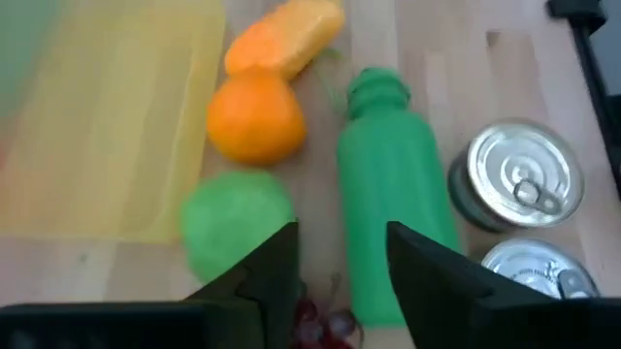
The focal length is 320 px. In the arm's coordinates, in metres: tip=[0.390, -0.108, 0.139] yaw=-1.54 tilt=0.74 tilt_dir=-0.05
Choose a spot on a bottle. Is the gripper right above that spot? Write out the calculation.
Bottle: pixel (390, 184)
Spot straight below the gripper: (313, 273)
Gap right in the image ≈ 0.043 m
Gap up in the image ≈ 0.047 m
Image right, in the arm's axes = (cos(yaw), sin(yaw)) = (cos(-1.54), sin(-1.54)) = (0.031, -1.000)
Image up, in the arm's axes = (-sin(yaw), cos(yaw)) = (1.000, 0.031)
Move = gap right · image right + gap up · image up = 0.043 · (0.031, -1.000) + 0.047 · (1.000, 0.031) = (0.048, -0.042) m
New position = tip + move = (0.390, -0.108) + (0.048, -0.042) = (0.438, -0.150) m
Distance to move = √(0.048² + (-0.042)²) = 0.064 m
Lined up (within 0.02 m)? 0.064 ≥ 0.02, so no
